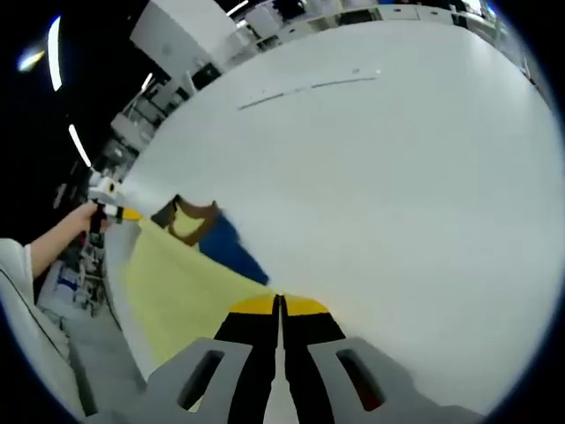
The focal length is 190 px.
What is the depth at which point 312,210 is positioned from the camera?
156 mm

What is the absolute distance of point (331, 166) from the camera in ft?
0.54

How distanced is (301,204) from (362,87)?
19.2 cm

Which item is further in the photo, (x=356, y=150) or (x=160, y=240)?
(x=160, y=240)

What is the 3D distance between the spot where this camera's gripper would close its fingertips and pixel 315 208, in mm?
67

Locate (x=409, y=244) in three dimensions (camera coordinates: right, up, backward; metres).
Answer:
(0.087, -0.021, -0.103)

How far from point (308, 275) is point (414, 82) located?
0.27 meters

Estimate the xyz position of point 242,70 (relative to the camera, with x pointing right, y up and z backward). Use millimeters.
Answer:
(-167, 645, -661)

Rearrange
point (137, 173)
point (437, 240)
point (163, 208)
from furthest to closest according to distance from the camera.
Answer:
point (137, 173) > point (163, 208) > point (437, 240)

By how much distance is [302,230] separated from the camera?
152 mm

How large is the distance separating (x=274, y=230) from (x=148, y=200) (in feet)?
1.49

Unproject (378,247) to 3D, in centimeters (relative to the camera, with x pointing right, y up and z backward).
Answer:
(6.8, -2.4, -11.4)

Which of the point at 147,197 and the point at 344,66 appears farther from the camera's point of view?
the point at 147,197

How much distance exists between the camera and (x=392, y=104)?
0.521ft

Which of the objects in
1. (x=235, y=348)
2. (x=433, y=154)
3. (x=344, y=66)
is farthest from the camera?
(x=344, y=66)

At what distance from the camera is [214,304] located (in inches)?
5.90

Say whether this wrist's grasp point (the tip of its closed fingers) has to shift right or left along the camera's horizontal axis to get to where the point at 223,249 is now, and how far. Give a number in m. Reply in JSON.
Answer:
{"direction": "left", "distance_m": 0.066}

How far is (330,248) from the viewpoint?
0.435 ft

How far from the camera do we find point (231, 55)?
1.98 metres

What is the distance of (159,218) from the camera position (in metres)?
0.31

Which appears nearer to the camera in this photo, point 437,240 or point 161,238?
point 437,240

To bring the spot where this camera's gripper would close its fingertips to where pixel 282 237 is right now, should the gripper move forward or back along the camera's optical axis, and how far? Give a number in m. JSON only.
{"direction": "forward", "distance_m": 0.031}

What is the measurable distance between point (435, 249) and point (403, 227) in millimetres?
29

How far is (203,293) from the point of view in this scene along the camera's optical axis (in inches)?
6.52

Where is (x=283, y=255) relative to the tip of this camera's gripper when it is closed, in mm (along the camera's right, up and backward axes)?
(-8, 20, -22)

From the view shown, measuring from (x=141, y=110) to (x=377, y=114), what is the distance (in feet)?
21.50
